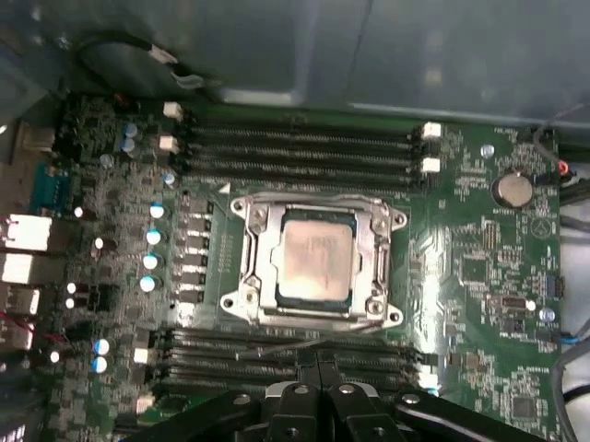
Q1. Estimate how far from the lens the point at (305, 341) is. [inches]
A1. 8.0 in.

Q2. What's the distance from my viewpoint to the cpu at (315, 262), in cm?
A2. 20.2 cm.

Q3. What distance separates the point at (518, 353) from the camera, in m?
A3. 0.204 m.

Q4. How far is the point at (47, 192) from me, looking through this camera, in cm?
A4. 20.4 cm.

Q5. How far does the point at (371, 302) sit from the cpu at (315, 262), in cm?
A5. 3.8 cm.

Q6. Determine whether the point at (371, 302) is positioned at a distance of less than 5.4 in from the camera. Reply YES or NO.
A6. NO.

